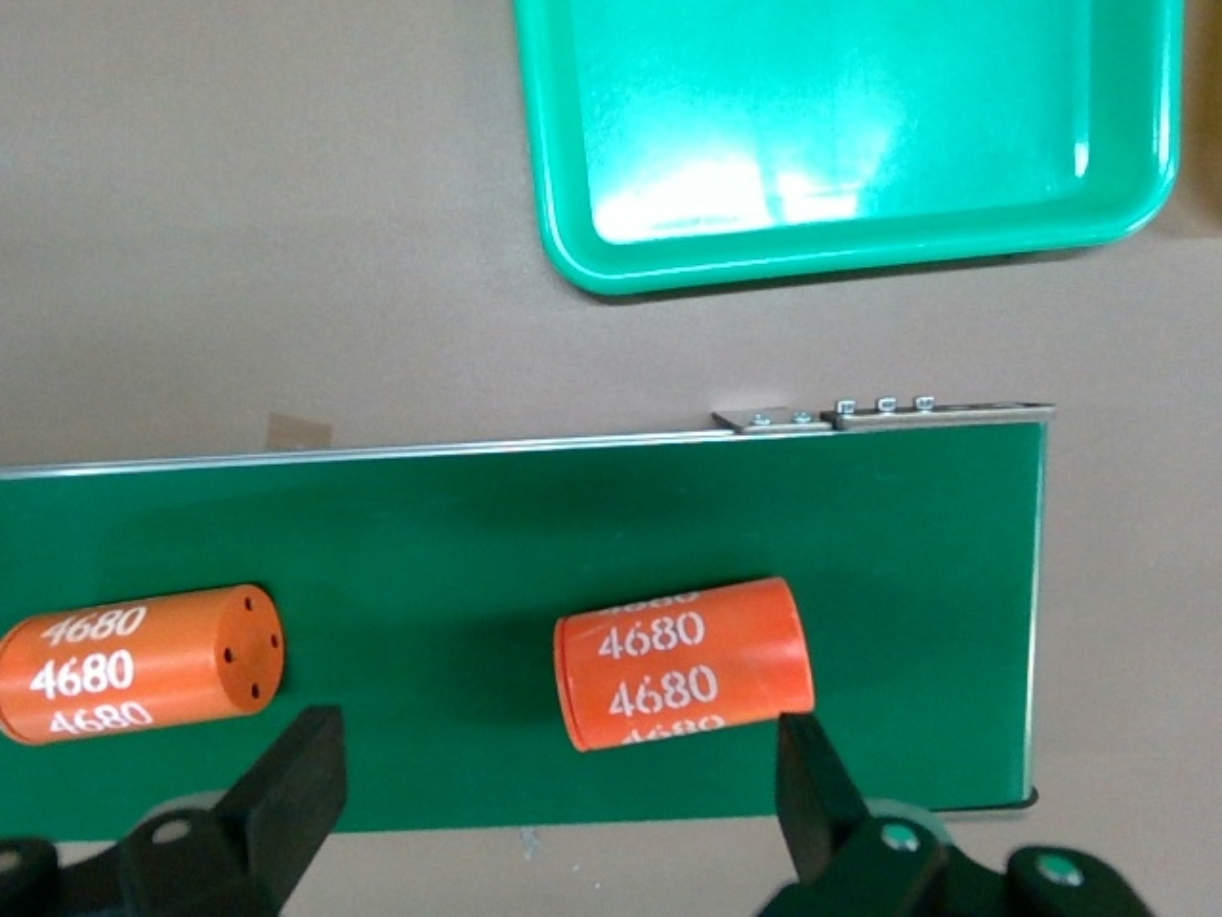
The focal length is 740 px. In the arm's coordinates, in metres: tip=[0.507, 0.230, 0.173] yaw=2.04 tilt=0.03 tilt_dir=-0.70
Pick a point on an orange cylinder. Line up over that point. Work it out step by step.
Orange cylinder: pixel (684, 663)
Where the gripper would land: (592, 586)
Gap right in the picture ≈ 0.031 m
Gap up in the picture ≈ -0.014 m
Picture right, in the arm's axes = (cos(yaw), sin(yaw)) = (cos(2.04), sin(2.04)) = (-0.452, 0.892)
Picture up, in the arm's axes = (-sin(yaw), cos(yaw)) = (-0.892, -0.452)
Move = gap right × picture right + gap up × picture up = 0.031 × (-0.452, 0.892) + (-0.014) × (-0.892, -0.452) = (-0.002, 0.034) m
Goal = tip + move = (0.507, 0.230) + (-0.002, 0.034) = (0.505, 0.264) m
Length of the move = √((-0.002)² + 0.034²) = 0.034 m
Lined up already (within 0.02 m)? 0.034 ≥ 0.02, so no
